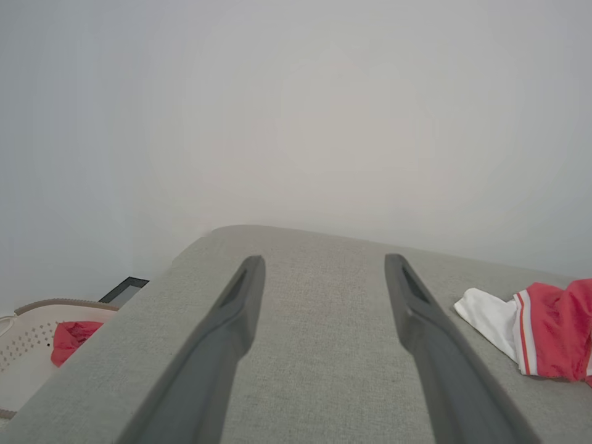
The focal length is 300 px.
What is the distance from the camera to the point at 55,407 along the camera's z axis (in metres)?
0.27

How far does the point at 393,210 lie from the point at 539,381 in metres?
0.45

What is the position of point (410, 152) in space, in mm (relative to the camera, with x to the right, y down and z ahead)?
(244, -148, 624)

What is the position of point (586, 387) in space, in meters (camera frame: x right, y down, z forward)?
(0.293, 0.169, 0.269)

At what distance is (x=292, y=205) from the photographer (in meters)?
0.74

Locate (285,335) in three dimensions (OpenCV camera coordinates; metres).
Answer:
(-0.011, 0.123, 0.334)

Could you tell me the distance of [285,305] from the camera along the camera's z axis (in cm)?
37.5

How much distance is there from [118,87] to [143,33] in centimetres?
14.0

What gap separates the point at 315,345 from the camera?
0.32m

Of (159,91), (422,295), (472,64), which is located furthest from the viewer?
(159,91)

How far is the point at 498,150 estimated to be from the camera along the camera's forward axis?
58.3 cm

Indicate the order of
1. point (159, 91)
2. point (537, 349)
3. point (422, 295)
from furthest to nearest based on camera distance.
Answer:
point (159, 91)
point (537, 349)
point (422, 295)

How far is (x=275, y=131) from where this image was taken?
2.189 ft

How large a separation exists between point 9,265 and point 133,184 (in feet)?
0.98

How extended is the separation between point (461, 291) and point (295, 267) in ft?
0.77

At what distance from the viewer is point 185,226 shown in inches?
33.28

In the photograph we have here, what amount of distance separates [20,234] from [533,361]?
0.85 m

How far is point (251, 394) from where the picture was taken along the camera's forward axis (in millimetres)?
279

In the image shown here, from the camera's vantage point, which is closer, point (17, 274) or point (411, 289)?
point (411, 289)

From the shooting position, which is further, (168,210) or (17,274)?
(168,210)

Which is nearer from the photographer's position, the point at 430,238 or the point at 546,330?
the point at 546,330

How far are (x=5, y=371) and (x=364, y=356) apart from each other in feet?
2.18

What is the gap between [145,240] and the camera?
35.46 inches
